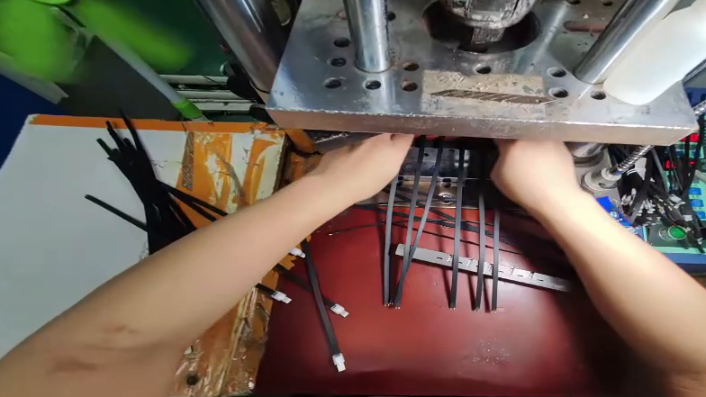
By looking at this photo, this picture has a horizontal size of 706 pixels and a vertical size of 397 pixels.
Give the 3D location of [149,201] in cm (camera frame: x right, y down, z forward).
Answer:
(-23.3, 1.1, 39.8)

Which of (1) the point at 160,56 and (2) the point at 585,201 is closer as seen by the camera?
(2) the point at 585,201

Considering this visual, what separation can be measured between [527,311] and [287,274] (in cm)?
27.1

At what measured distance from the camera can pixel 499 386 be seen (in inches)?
8.49

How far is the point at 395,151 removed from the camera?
29.5cm

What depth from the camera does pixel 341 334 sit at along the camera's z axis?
275mm

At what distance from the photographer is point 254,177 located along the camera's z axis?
388 millimetres

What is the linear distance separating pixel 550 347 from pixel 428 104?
1.064ft

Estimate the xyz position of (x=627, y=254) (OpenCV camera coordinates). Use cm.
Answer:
(22.0, 5.6, 17.8)

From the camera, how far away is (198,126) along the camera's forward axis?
1.438 ft

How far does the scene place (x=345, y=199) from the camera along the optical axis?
0.283 m

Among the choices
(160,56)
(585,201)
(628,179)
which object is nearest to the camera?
(585,201)

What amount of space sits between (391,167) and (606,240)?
0.216m

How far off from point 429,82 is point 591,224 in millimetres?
196

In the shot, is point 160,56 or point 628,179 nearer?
point 628,179

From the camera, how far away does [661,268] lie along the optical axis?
16.4cm

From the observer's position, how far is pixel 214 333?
0.961 ft

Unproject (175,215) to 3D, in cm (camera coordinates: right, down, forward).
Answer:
(-20.1, 3.2, 38.2)

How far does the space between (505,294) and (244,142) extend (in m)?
0.402

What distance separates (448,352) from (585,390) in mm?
156

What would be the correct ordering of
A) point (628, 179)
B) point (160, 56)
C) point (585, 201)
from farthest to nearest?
point (160, 56) → point (628, 179) → point (585, 201)

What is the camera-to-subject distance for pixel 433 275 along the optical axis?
11.31 inches
